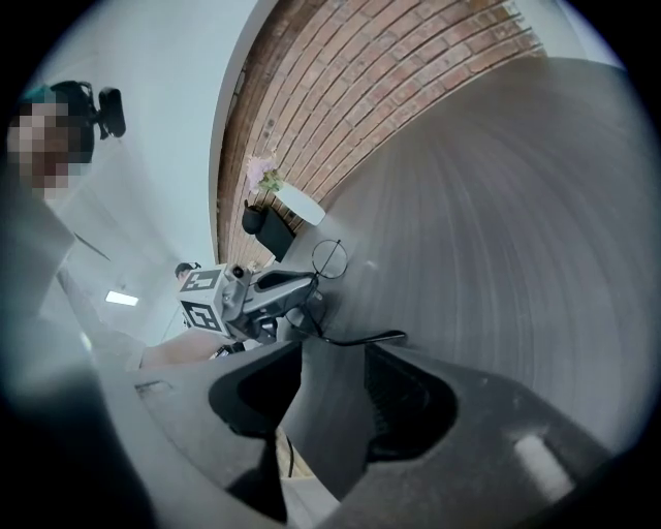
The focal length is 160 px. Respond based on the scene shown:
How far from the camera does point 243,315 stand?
18.5cm

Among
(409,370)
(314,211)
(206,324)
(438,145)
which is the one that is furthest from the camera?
(314,211)

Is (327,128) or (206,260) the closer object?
(327,128)

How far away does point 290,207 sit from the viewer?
0.519 metres

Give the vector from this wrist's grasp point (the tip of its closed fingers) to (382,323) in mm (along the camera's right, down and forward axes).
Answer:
(51, 1, 22)

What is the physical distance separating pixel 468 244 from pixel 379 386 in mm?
123

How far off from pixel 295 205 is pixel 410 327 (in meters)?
0.508

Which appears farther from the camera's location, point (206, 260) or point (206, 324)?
point (206, 260)

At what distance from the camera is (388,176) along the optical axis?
11.74 inches

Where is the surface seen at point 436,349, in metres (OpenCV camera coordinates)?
(0.066, 0.055, 0.081)

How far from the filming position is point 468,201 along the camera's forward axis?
11.5 centimetres

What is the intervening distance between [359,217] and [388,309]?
0.678 ft

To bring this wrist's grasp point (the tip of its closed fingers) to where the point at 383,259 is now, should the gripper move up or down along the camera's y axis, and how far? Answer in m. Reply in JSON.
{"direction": "up", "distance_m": 0.056}

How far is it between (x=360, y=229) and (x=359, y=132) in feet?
1.782

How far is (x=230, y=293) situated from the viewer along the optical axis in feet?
0.628

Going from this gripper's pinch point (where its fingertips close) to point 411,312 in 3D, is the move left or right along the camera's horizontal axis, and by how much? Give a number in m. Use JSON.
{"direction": "right", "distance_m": 0.069}

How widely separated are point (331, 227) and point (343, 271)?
20.9cm

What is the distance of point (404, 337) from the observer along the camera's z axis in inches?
4.12

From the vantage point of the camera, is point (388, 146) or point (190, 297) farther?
point (388, 146)

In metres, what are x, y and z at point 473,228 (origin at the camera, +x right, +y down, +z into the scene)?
(0.116, -0.028, 0.101)

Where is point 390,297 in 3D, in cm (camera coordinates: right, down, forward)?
(5.4, 3.2, 13.8)

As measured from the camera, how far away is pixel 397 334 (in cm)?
11.4

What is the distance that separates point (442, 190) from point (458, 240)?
8.1 centimetres

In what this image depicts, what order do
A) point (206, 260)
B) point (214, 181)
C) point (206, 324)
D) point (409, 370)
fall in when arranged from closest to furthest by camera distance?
point (409, 370)
point (206, 324)
point (214, 181)
point (206, 260)

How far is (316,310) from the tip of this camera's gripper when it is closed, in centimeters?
10.7

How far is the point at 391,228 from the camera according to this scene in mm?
193

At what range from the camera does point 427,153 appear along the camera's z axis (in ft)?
0.726
